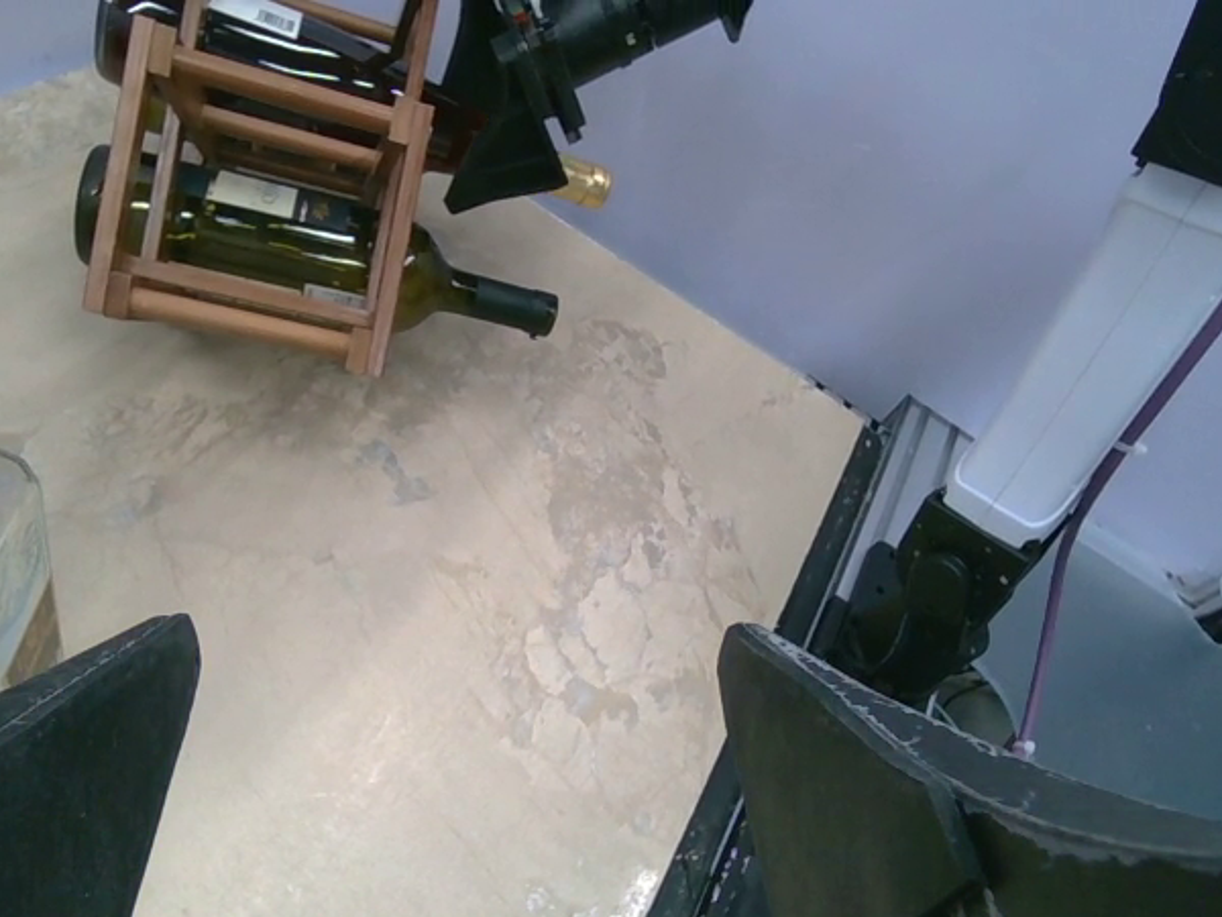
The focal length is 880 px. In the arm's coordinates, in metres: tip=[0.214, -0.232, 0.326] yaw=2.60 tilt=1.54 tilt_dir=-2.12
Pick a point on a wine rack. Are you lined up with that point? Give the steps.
Wine rack: pixel (143, 286)
Where the gripper would land, going straight down: below the picture
Offset right in the picture ≈ -0.116 m
Offset up in the picture ≈ 0.244 m
Picture right, in the arm's axes = (cos(yaw), sin(yaw)) = (cos(2.60), sin(2.60)) = (-0.857, 0.516)
Picture up, in the arm's axes = (-sin(yaw), cos(yaw)) = (-0.516, -0.857)
Move = offset right × picture right + offset up × picture up = -0.116 × (-0.857, 0.516) + 0.244 × (-0.516, -0.857) = (-0.026, -0.269) m
Goal = tip + move = (0.214, -0.232) + (-0.026, -0.269) = (0.188, -0.501) m
Distance to move = √((-0.026)² + (-0.269)²) = 0.270 m
Lined up (within 0.02 m)? 0.270 ≥ 0.02, so no
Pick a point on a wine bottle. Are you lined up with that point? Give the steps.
Wine bottle: pixel (257, 229)
Where the gripper would land, going straight down: below the picture
Offset right in the picture ≈ -0.085 m
Offset up in the picture ≈ 0.365 m
Picture right, in the arm's axes = (cos(yaw), sin(yaw)) = (cos(2.60), sin(2.60)) = (-0.857, 0.516)
Picture up, in the arm's axes = (-sin(yaw), cos(yaw)) = (-0.516, -0.857)
Move = offset right × picture right + offset up × picture up = -0.085 × (-0.857, 0.516) + 0.365 × (-0.516, -0.857) = (-0.115, -0.357) m
Goal = tip + move = (0.214, -0.232) + (-0.115, -0.357) = (0.099, -0.589) m
Distance to move = √((-0.115)² + (-0.357)²) = 0.375 m
Lined up (within 0.02 m)? 0.375 ≥ 0.02, so no
